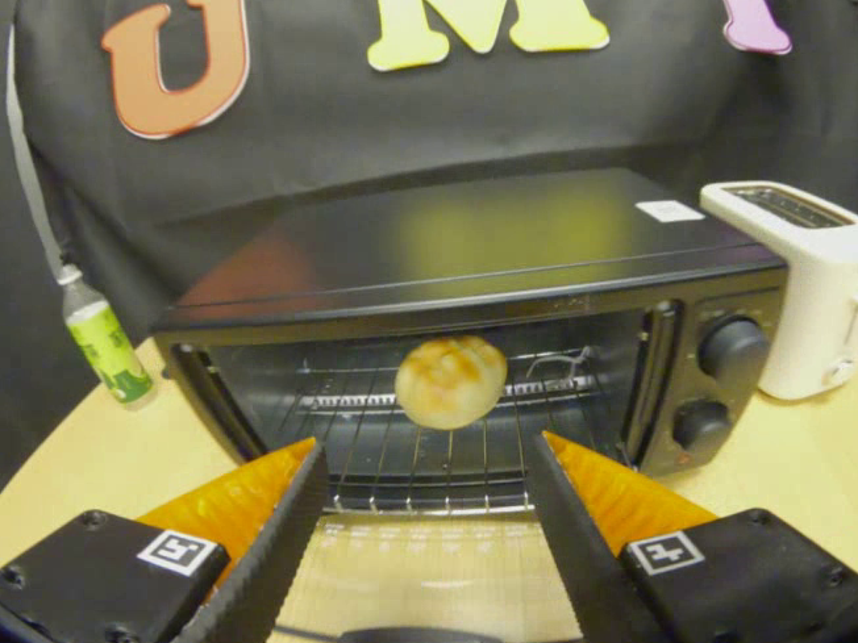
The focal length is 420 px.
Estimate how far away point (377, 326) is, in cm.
16.7
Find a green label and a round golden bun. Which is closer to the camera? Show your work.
Green label: at (105, 339), depth ~ 35.7 cm
Round golden bun: at (450, 381), depth ~ 23.4 cm
Depths: 23.4 < 35.7
Closer to the camera: round golden bun
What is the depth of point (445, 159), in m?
0.550
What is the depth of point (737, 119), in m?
0.498
